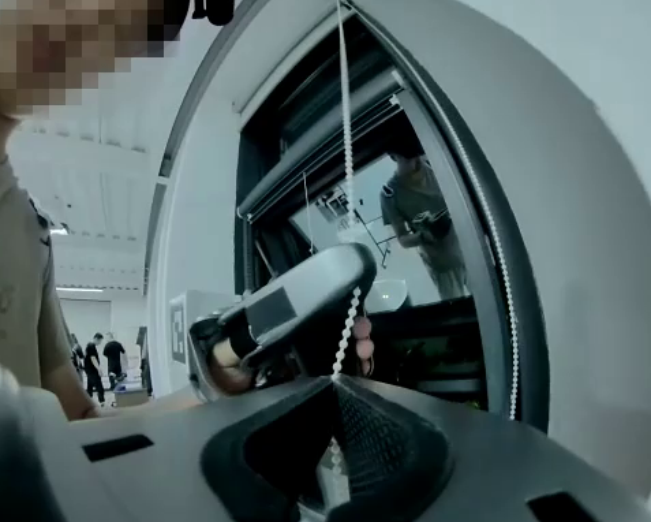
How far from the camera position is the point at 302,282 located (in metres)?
0.118

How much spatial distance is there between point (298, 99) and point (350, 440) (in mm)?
1394

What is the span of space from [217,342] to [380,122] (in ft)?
1.816

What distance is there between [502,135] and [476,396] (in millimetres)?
695

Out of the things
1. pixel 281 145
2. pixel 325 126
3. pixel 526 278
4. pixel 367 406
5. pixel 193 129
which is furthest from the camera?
pixel 281 145

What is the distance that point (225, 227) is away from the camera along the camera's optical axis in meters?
0.798

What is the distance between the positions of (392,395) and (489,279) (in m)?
0.271

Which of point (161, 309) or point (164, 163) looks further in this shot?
point (164, 163)

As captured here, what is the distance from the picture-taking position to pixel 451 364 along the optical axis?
0.642 metres

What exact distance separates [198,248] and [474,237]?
2.633ft

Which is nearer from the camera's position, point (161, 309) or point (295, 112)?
point (161, 309)

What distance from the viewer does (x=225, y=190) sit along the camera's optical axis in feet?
2.780

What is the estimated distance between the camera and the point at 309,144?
1.902 ft

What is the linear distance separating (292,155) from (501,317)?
0.680 metres

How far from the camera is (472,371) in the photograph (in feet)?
1.808

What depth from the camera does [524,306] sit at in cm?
19.4

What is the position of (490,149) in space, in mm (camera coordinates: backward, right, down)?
(-239, 245, -172)

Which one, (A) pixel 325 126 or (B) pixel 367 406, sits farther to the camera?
(A) pixel 325 126

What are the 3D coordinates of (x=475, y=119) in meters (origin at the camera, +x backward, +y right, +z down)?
(-0.255, 0.240, -0.236)

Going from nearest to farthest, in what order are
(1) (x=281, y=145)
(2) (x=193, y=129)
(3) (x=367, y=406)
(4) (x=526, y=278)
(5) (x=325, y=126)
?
(3) (x=367, y=406) → (4) (x=526, y=278) → (5) (x=325, y=126) → (2) (x=193, y=129) → (1) (x=281, y=145)

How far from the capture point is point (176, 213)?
664mm

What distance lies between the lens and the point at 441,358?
700 mm

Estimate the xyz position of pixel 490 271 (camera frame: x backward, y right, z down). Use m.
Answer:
(-0.250, 0.239, 0.012)
